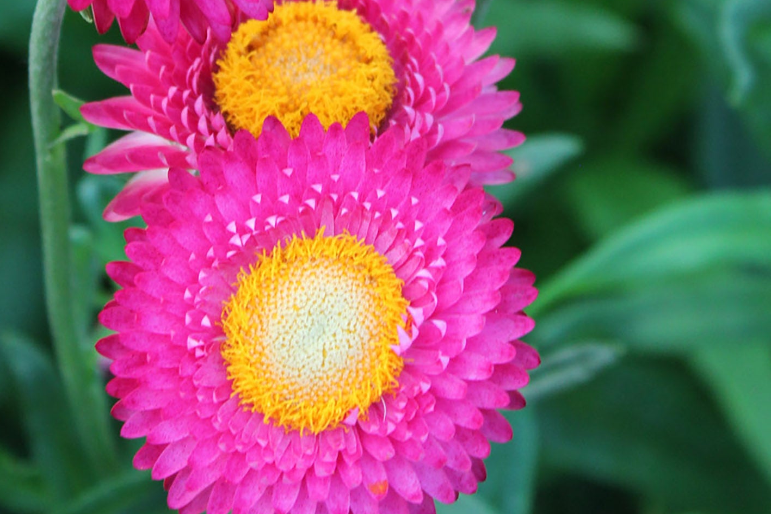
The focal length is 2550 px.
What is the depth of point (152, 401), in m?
0.262
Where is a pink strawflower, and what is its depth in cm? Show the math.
Pixel: (318, 338)
Edges: (197, 512), (438, 164)
Apparent span = √((438 − 197)² + (512 − 164)²) = 423 px
Actual span ≈ 4.4 cm
Depth = focal length × actual span / apparent span = 2550 × 4.4 / 423 = 26.5 cm
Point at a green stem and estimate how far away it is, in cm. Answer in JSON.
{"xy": [60, 233], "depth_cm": 28.1}
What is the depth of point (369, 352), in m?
0.265
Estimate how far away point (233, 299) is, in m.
0.270
